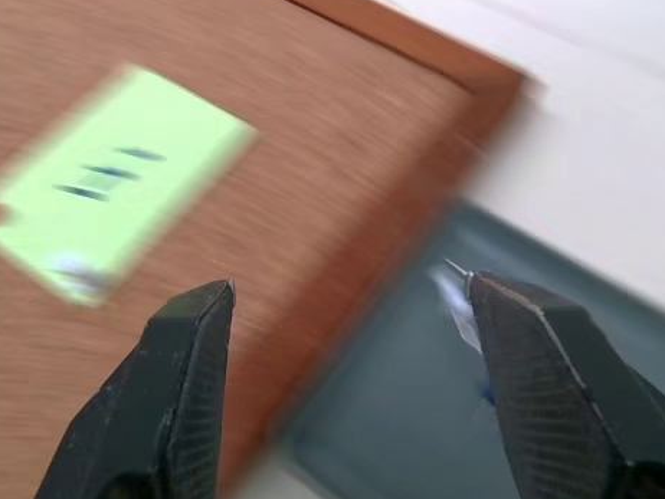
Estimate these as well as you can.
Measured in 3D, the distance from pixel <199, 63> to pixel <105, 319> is 10 cm.
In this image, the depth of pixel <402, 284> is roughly 16 cm.
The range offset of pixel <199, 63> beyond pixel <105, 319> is 5 cm.
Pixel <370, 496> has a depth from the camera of 13 cm.
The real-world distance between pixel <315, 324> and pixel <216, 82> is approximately 10 cm.
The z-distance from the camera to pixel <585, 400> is 7 cm.
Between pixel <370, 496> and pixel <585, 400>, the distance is 8 cm.
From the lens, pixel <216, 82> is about 19 cm away.
